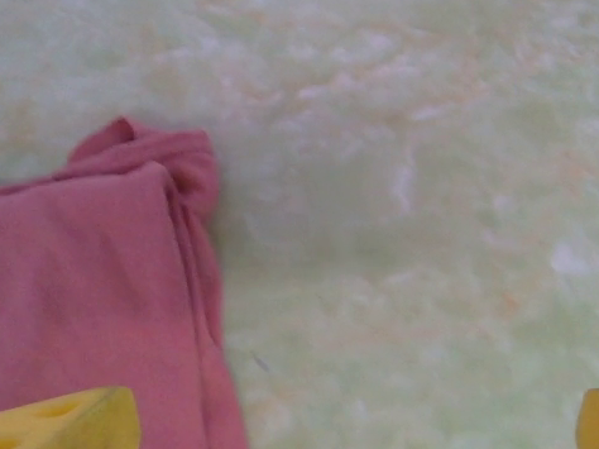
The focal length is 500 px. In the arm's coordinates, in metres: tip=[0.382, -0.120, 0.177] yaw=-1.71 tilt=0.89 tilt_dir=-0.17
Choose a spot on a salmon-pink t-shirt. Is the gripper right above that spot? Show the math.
Salmon-pink t-shirt: at (73, 304)
Going straight down, the gripper lands at: (344, 406)
Gap right in the image ~ -0.128 m
Gap up in the image ~ 0.042 m
Image right, in the arm's axes = (cos(yaw), sin(yaw)) = (cos(-1.71), sin(-1.71)) = (-0.139, -0.990)
Image up, in the arm's axes = (-sin(yaw), cos(yaw)) = (0.990, -0.139)
Move = gap right * image right + gap up * image up = -0.128 * (-0.139, -0.990) + 0.042 * (0.990, -0.139) = (0.059, 0.121) m
Target = tip + move = (0.382, -0.120) + (0.059, 0.121) = (0.441, 0.001) m
Length of the move = sqrt(0.059**2 + 0.121**2) = 0.135 m
Lined up (within 0.02 m)? 0.135 >= 0.02, so no
